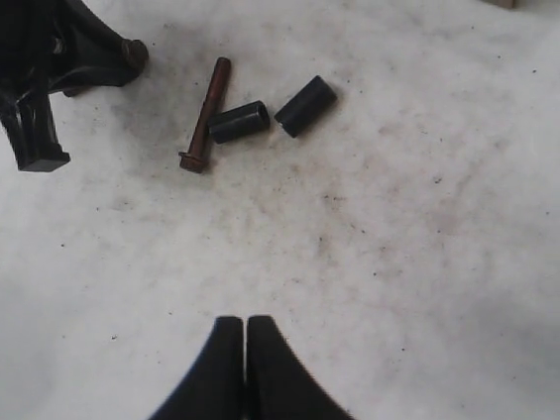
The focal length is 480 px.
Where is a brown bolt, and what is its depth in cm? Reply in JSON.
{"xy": [194, 160], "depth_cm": 30.0}
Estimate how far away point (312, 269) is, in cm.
27.8
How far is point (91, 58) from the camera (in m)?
0.290
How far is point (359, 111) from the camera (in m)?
0.275
